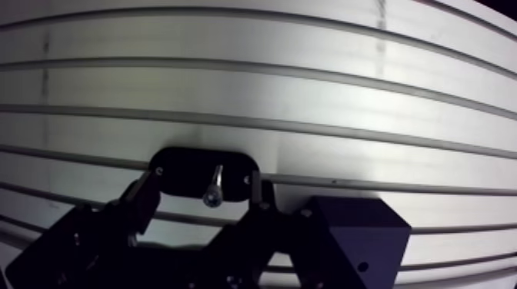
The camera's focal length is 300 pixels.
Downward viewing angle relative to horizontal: 80 degrees
